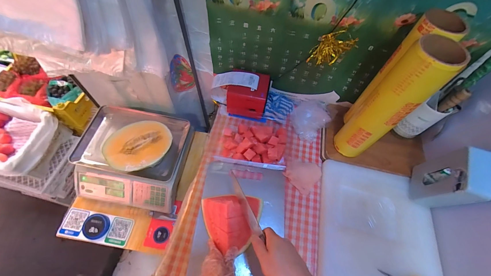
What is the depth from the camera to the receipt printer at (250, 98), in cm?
73.8
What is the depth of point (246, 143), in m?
0.67
